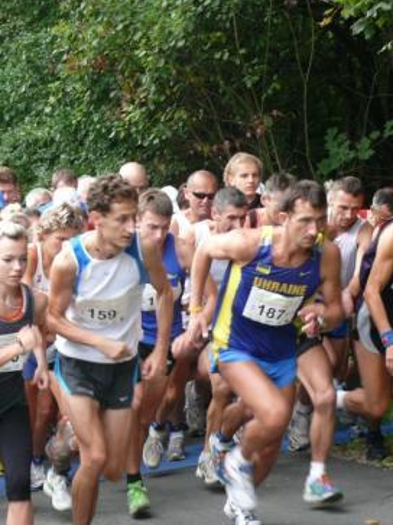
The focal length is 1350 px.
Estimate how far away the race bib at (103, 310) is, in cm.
703.5
